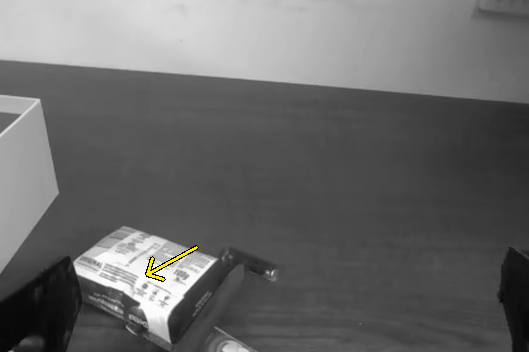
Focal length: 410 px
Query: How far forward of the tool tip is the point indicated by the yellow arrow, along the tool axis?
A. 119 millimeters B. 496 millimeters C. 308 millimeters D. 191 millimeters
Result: A
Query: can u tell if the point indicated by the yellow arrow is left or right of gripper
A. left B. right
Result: A
